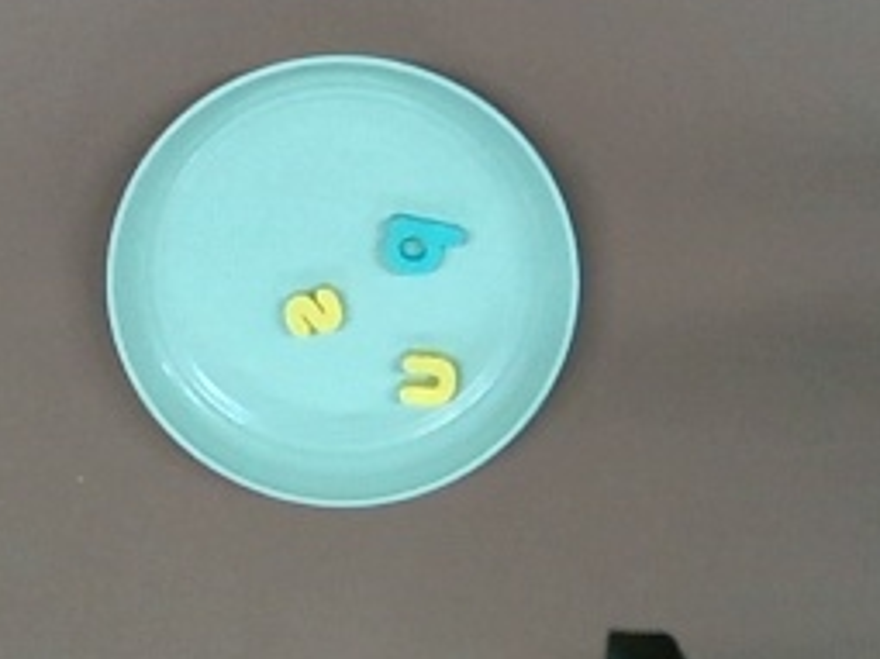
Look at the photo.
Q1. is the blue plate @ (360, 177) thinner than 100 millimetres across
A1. no

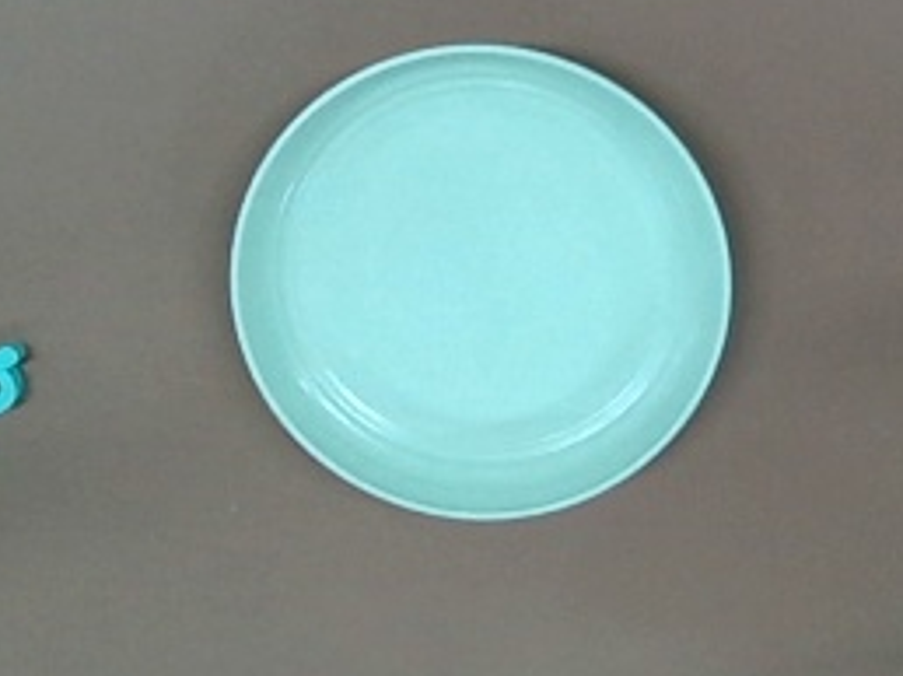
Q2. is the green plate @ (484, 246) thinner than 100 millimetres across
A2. no

